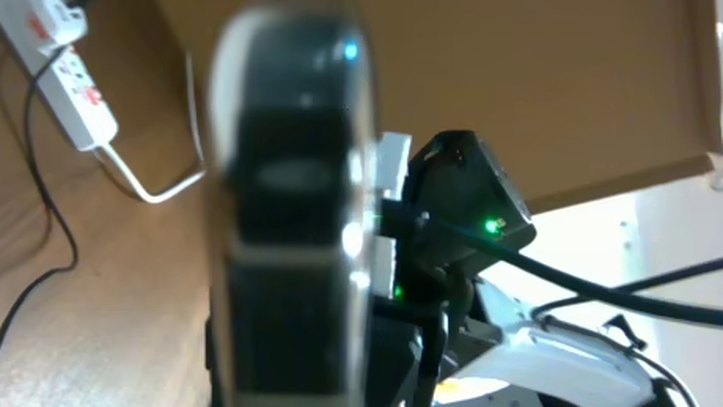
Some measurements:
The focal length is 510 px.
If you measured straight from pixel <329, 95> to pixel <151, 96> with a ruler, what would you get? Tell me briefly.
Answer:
About 0.734 m, straight-line.
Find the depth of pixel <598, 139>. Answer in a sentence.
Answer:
The depth is 0.896 m.
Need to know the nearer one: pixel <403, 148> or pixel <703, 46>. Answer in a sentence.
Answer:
Pixel <403, 148> is in front.
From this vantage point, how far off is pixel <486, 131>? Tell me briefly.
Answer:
0.896 m or so.
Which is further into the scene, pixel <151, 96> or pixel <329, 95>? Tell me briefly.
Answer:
pixel <151, 96>
